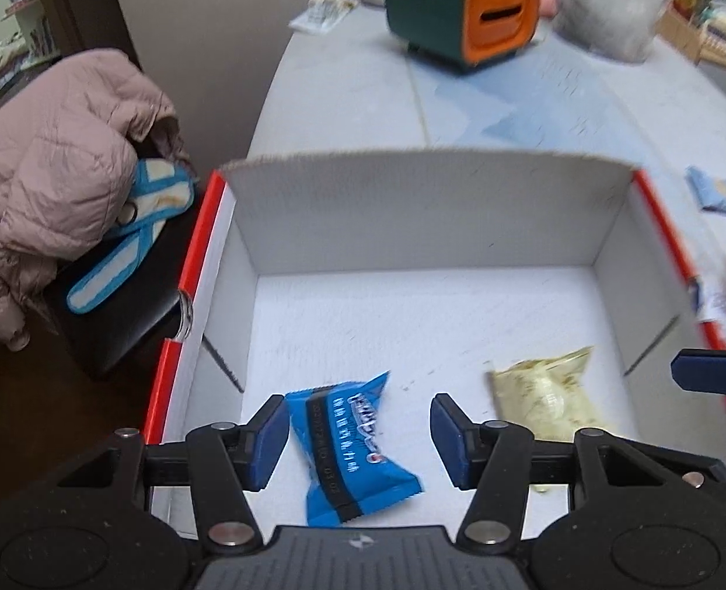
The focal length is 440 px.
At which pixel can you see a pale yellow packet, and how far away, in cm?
(543,393), 22.9 cm

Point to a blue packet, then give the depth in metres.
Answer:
(351, 451), 0.223 metres

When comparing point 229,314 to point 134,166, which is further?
point 134,166

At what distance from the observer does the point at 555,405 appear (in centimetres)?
22.4

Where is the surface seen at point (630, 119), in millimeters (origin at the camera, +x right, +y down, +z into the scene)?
(351, -232, 462)

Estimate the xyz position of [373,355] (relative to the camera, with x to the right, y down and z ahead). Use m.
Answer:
(0.007, 0.041, 0.296)

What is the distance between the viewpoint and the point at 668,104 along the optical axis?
1.619ft

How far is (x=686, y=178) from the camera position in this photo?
395 mm

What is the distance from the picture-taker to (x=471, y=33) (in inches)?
18.29

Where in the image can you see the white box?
(423, 215)

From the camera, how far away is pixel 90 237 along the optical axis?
69.1cm

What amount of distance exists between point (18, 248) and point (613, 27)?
1.10 metres

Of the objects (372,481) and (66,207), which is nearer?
(372,481)

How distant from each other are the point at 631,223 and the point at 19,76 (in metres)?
3.40

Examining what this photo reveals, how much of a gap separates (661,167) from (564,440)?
1.252 feet

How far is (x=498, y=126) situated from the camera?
1.467ft

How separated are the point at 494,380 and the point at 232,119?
1.10m

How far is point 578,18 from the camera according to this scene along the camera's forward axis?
1.809 ft

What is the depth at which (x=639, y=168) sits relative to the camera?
0.785ft

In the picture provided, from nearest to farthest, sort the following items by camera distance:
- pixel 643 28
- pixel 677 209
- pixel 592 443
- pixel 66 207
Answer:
pixel 592 443, pixel 677 209, pixel 643 28, pixel 66 207
